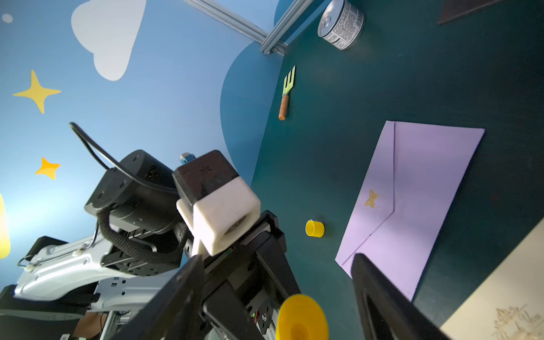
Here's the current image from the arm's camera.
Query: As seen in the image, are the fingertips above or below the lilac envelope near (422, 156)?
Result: below
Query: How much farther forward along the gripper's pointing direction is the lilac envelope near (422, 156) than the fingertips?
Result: about 15.0 cm
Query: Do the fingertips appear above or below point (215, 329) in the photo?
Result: above
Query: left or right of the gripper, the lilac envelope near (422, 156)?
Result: right
